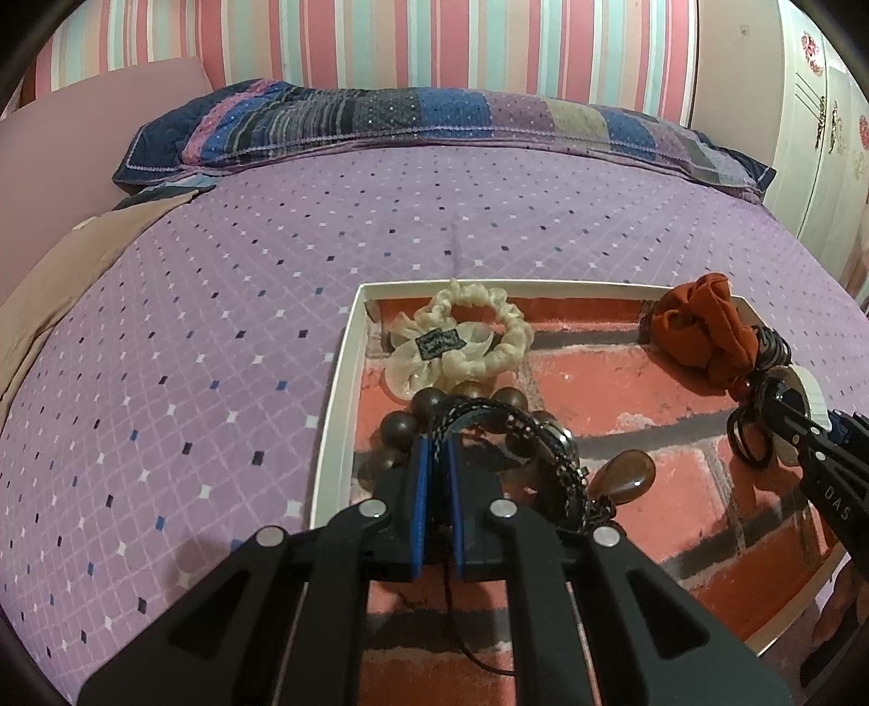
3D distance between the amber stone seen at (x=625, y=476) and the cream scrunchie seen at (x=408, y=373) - 5 inches
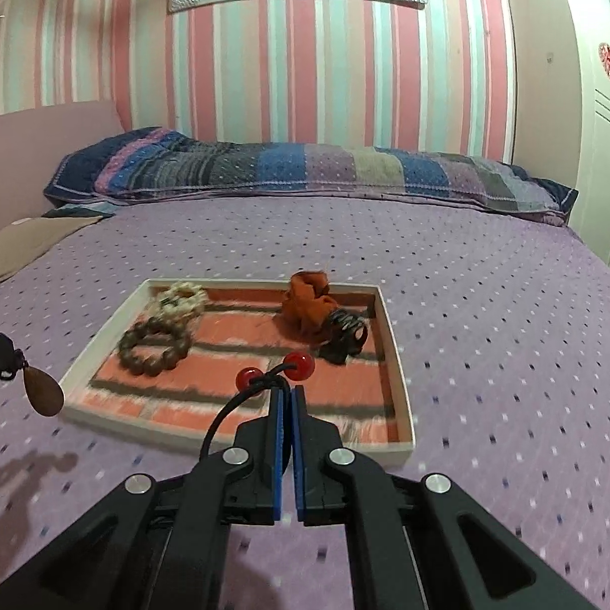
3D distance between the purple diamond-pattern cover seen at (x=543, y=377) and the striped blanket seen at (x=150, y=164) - 52 inches
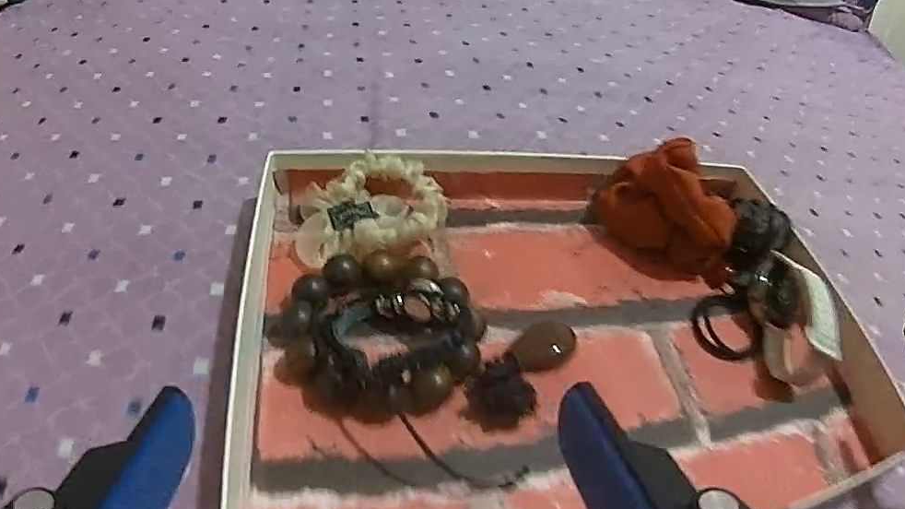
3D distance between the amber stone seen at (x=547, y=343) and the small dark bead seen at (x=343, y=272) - 4 inches
